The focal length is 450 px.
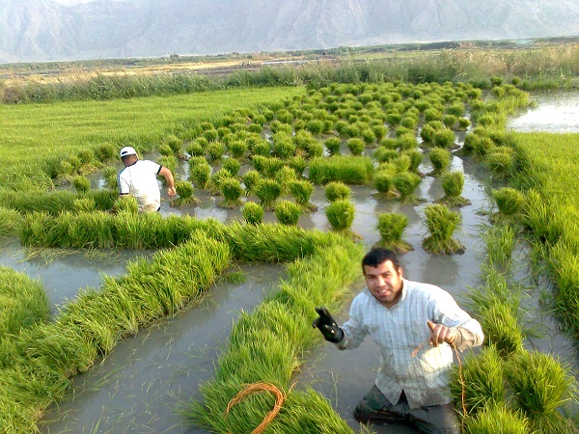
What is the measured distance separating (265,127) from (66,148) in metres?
4.59

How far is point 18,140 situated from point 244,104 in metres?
5.98

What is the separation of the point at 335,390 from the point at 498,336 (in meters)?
1.10

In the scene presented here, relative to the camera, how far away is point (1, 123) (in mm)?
12523

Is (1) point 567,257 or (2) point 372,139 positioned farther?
(2) point 372,139

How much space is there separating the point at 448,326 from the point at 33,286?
3.38 meters

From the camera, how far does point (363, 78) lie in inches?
727

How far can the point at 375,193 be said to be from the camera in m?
6.13

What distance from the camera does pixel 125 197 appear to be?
17.6ft

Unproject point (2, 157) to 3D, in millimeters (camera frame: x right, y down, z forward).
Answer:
(-5287, -1093, 8305)

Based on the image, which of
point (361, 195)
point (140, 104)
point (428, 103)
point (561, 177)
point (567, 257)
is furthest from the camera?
point (140, 104)

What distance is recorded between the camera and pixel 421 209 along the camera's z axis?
18.0ft

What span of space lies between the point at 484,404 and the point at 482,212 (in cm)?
335

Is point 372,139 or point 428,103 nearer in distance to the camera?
point 372,139

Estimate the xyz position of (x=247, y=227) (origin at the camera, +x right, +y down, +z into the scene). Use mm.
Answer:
(-433, 105, 4652)

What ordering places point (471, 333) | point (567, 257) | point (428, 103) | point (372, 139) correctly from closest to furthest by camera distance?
point (471, 333) < point (567, 257) < point (372, 139) < point (428, 103)

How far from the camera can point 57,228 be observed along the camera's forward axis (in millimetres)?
5102

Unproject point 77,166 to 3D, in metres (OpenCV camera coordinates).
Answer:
(-3.67, -0.88, 7.82)

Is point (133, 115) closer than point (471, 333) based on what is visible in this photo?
No

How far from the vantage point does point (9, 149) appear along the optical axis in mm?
9055

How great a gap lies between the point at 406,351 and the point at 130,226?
11.5 ft

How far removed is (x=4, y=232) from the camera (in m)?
5.43

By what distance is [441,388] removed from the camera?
2312mm
